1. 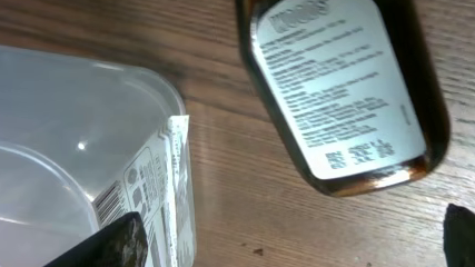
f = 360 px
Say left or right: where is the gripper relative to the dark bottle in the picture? left
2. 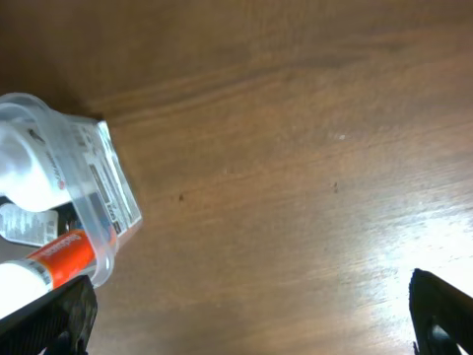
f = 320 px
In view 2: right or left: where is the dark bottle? left
